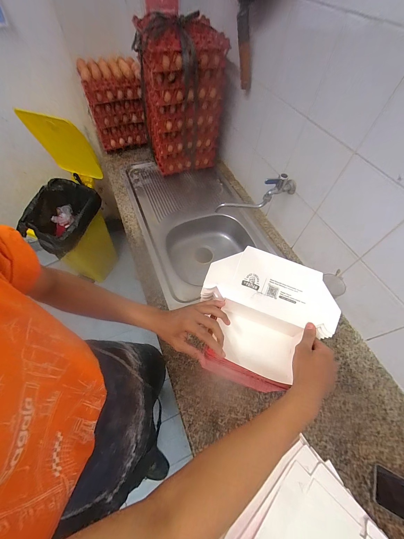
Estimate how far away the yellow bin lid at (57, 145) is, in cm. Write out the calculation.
Opposite edges: (14, 108), (103, 177)
Physical size ≈ 61.6 cm
Size in the image = √((103 − 14)² + (177 − 108)²) = 113 px
Focal length ≈ 210 px
Depth = focal length × physical size ÷ size in the image = 210 × 61.6 ÷ 113 = 114.5 cm
